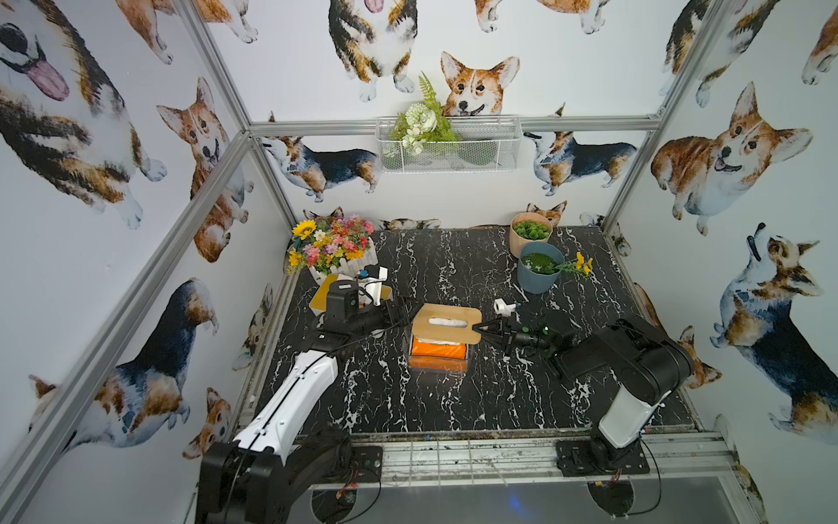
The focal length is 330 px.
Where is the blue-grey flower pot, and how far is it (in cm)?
(537, 270), 103.1 cm
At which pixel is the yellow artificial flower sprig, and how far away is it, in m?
(577, 265), 0.933 m
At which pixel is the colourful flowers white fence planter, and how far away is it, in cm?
(334, 243), 96.3 cm
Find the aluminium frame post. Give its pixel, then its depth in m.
(660, 122), 0.935 m
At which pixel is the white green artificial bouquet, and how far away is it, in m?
(421, 122), 0.801 m
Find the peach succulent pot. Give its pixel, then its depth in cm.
(524, 228), 106.9 cm
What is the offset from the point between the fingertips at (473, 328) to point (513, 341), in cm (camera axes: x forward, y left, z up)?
-4.4, -9.1, -2.0
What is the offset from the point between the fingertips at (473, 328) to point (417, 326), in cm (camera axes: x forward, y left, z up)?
0.0, 14.0, 0.5
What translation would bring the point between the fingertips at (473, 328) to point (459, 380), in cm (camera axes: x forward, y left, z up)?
6.9, 3.0, -15.5
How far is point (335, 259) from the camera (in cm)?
98.9
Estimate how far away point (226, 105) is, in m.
0.862
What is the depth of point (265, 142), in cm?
98.3
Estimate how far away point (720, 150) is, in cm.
78.6
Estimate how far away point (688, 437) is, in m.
0.806
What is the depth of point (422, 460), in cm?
76.4
